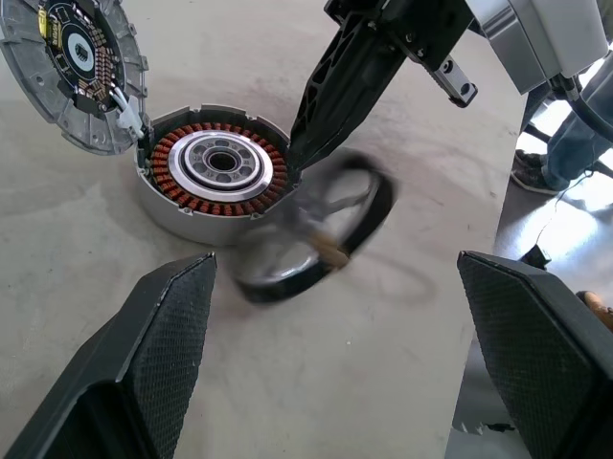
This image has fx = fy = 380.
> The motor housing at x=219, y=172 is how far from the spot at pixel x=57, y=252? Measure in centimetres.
9.0 cm.
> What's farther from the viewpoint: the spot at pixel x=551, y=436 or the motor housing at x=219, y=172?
The motor housing at x=219, y=172.
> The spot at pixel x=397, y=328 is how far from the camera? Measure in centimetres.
21.3 cm.
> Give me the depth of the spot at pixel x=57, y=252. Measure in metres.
0.182 m.
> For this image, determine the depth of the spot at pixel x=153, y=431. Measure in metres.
0.064 m.
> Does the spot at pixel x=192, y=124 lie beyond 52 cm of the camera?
No.
